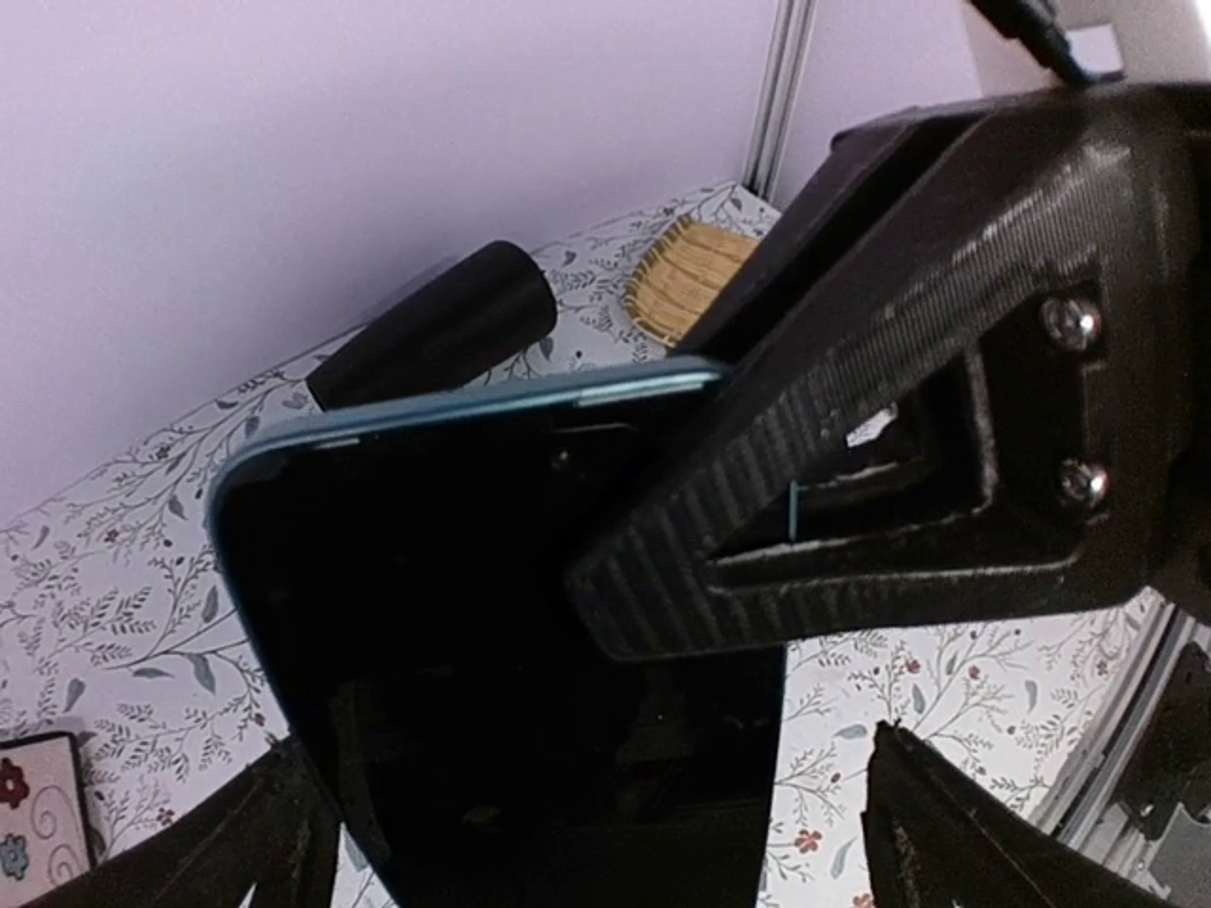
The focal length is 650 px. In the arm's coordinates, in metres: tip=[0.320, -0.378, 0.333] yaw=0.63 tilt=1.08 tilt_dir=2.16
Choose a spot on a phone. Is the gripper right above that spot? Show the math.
Phone: at (455, 644)
Going straight down, the gripper lands at: (601, 771)
Offset right in the picture ~ -0.020 m
Offset up in the picture ~ 0.012 m
Picture right, in the arm's axes = (cos(yaw), sin(yaw)) = (cos(0.63), sin(0.63)) = (0.808, 0.589)
Picture up, in the arm's axes = (-sin(yaw), cos(yaw)) = (-0.589, 0.808)
Move = offset right * picture right + offset up * picture up = -0.020 * (0.808, 0.589) + 0.012 * (-0.589, 0.808) = (-0.023, -0.002) m
Goal = tip + move = (0.320, -0.378) + (-0.023, -0.002) = (0.297, -0.380) m
Length of the move = sqrt((-0.023)**2 + (-0.002)**2) = 0.023 m
Lined up (within 0.02 m)? 0.023 >= 0.02, so no
